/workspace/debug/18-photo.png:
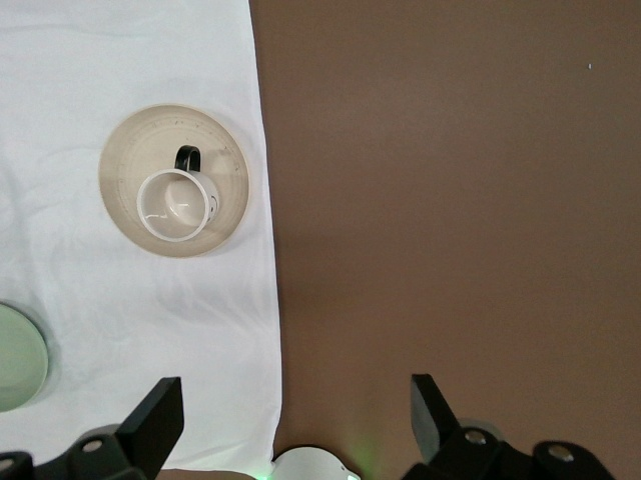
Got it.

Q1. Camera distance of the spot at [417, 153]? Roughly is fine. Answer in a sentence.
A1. The distance between the lens and the spot at [417, 153] is 58 cm.

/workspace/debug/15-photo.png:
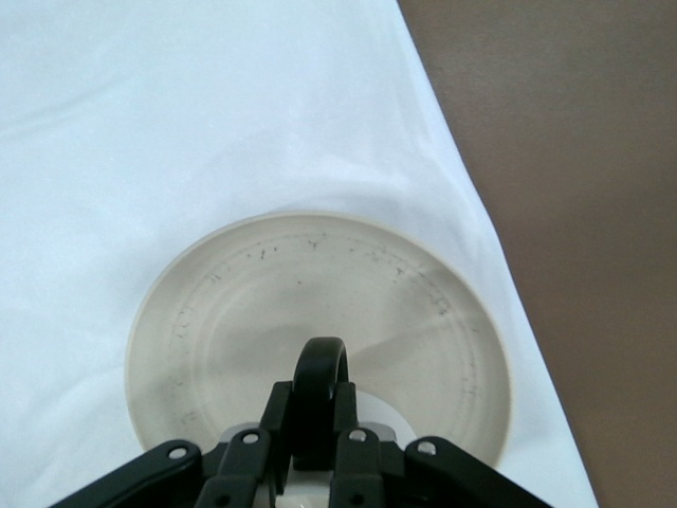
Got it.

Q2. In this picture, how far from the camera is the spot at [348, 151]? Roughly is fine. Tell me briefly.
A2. The depth at the spot at [348, 151] is 23 cm.

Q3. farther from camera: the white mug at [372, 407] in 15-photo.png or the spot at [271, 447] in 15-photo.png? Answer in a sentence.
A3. When the white mug at [372, 407] in 15-photo.png and the spot at [271, 447] in 15-photo.png are compared by camera distance, the farther is the white mug at [372, 407] in 15-photo.png.

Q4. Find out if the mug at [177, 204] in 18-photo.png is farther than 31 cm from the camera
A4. Yes.

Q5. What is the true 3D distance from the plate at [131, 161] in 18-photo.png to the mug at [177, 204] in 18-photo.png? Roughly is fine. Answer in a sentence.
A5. The plate at [131, 161] in 18-photo.png and the mug at [177, 204] in 18-photo.png sit about 9 cm from each other.

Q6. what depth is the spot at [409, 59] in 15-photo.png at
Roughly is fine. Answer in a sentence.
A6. The camera sees the spot at [409, 59] in 15-photo.png at a depth of 22 cm.

